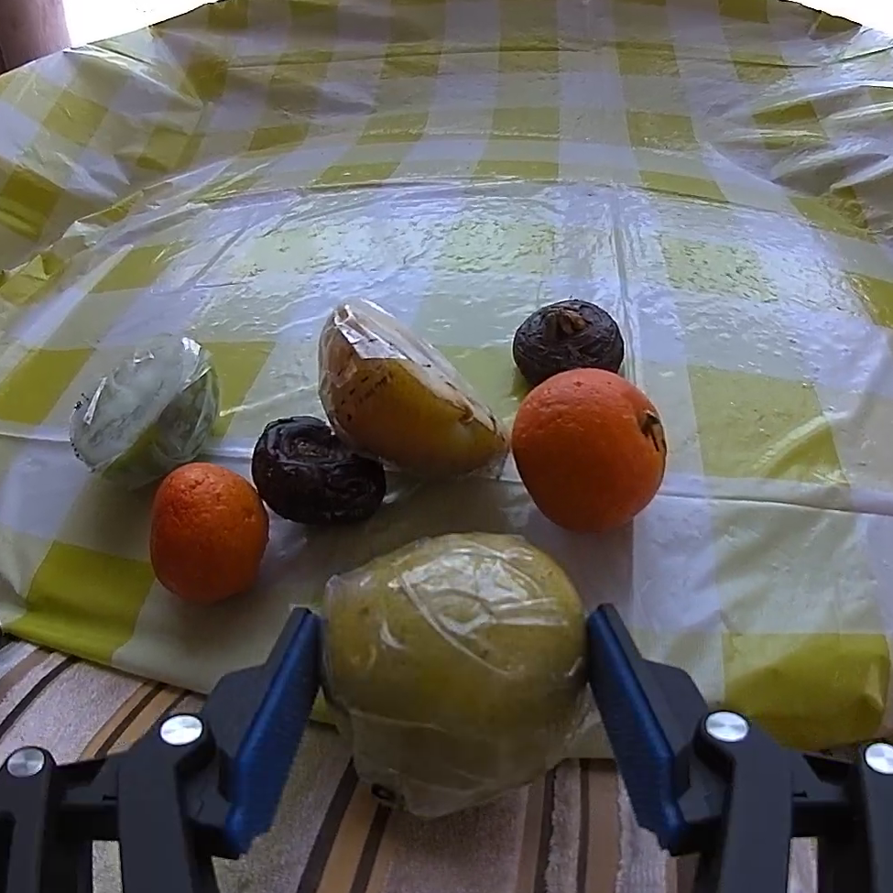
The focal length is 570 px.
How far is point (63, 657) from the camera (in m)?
0.142
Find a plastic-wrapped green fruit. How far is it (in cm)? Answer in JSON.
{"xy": [456, 639], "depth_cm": 9.8}
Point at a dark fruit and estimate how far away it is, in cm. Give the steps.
Position in the image: (309, 474)
Opposite edges: (260, 436), (367, 518)
Apparent size = sqrt((367 - 260)**2 + (518 - 436)**2) = 135 px
True size ~ 3.9 cm
Distance = focal length * true size / apparent size = 570 * 3.9 / 135 = 16.5 cm
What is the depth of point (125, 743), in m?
0.118
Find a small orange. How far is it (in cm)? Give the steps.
Position in the image: (588, 441)
Opposite edges: (570, 370), (610, 528)
Apparent size = sqrt((610 - 570)**2 + (528 - 370)**2) = 163 px
True size ~ 4.2 cm
Distance = focal length * true size / apparent size = 570 * 4.2 / 163 = 14.7 cm
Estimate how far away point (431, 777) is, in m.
0.095
